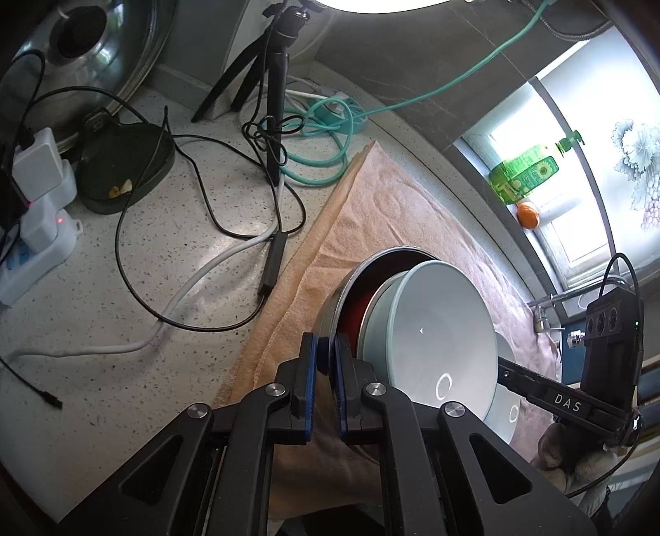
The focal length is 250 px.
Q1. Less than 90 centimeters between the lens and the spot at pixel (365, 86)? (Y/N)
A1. Y

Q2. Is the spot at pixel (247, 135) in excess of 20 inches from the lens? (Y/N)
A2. N

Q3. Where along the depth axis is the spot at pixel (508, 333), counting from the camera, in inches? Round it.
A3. Depth: 15 inches.

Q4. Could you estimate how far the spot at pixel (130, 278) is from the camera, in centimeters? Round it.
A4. The depth is 18 centimeters.

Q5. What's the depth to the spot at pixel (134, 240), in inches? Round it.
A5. 8 inches from the camera.

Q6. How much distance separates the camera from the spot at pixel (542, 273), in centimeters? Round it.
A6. About 56 centimeters from the camera.

